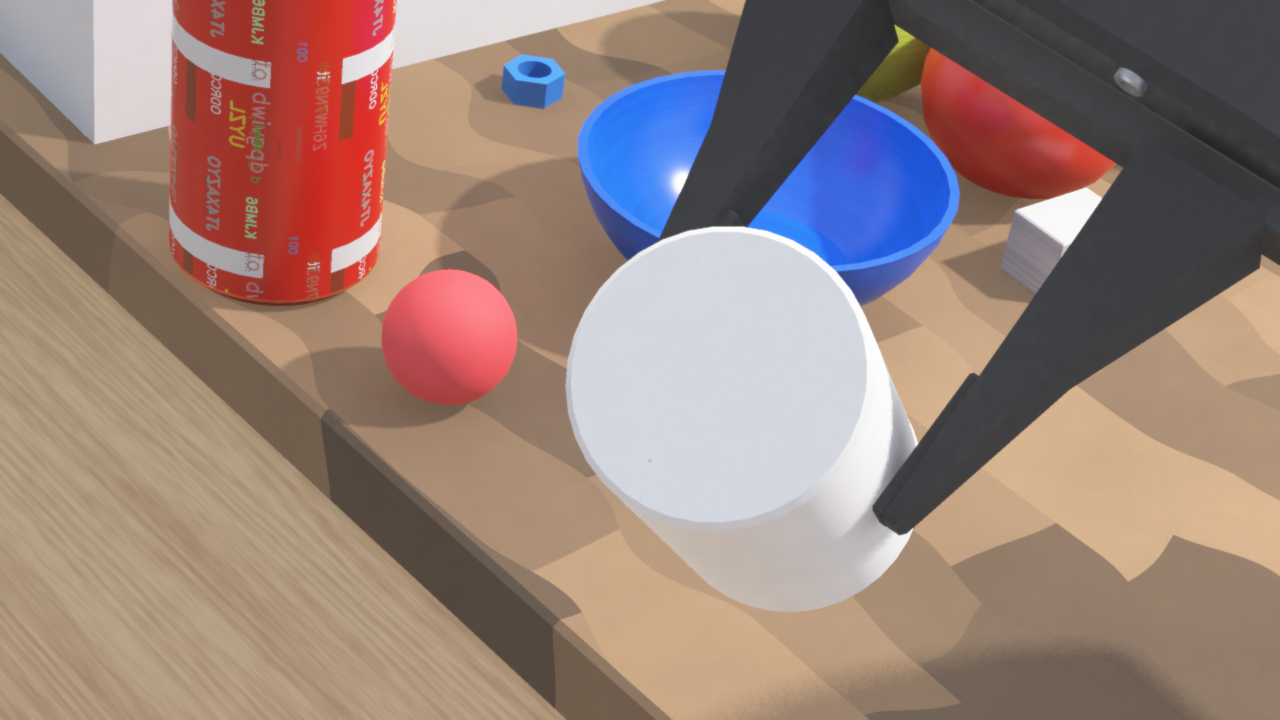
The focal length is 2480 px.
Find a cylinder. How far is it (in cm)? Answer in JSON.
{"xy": [743, 415], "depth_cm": 32.7}
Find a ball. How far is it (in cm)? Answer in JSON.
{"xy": [449, 337], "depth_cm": 70.9}
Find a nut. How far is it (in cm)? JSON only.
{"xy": [533, 81], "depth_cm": 88.1}
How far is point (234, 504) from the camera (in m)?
1.880
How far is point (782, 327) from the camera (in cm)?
32.9
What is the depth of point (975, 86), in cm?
83.5
